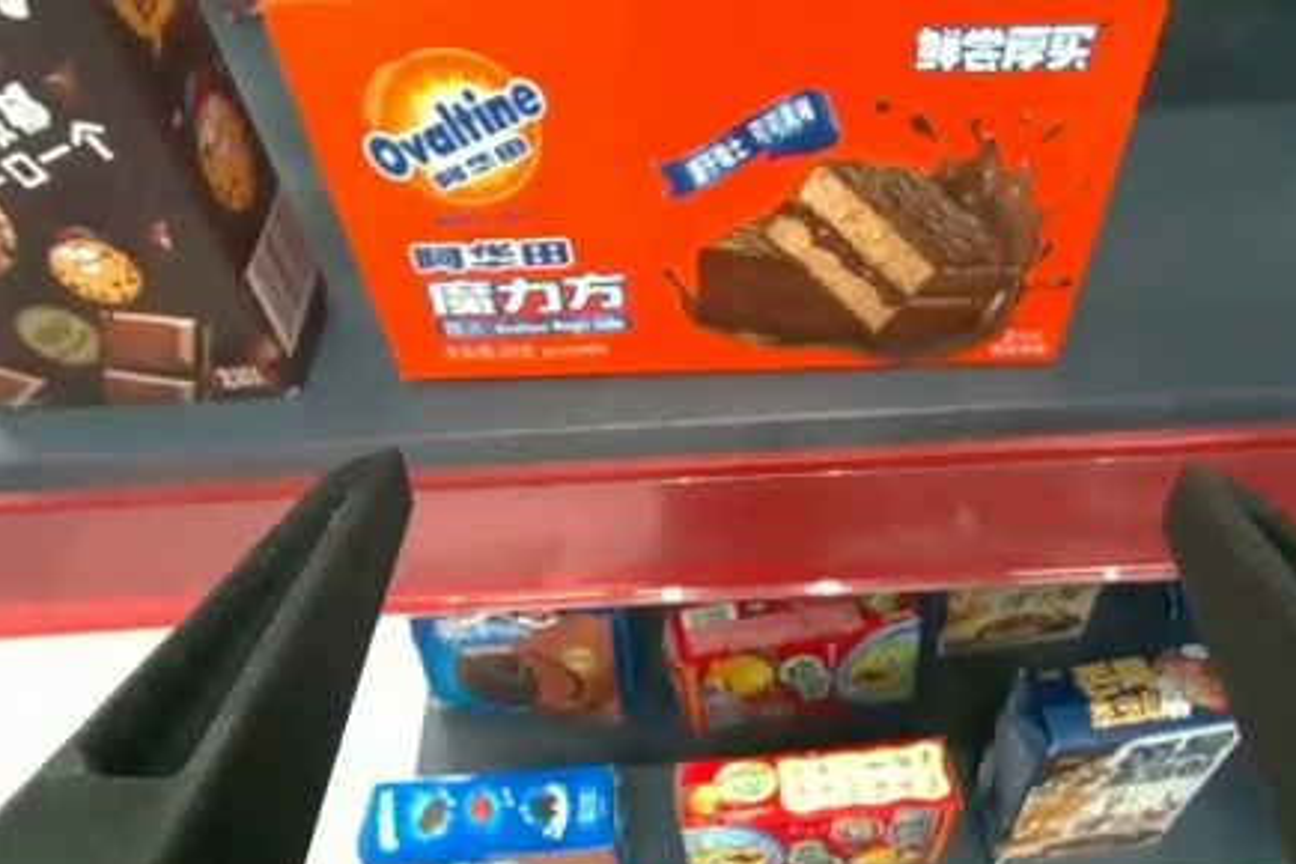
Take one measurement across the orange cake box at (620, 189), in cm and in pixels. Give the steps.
True size: about 16.9 cm
Edges: (329, 189), (1109, 189)
Size in the image = 1109 - 329 = 780 px
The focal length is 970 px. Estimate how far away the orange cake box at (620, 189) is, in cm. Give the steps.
Distance = focal length * true size / size in the image = 970 * 16.9 / 780 = 21.0 cm
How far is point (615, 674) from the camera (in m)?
0.616
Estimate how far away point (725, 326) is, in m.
0.242
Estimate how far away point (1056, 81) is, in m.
0.190
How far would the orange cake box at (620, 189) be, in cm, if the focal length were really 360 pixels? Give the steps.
Distance = focal length * true size / size in the image = 360 * 16.9 / 780 = 7.8 cm
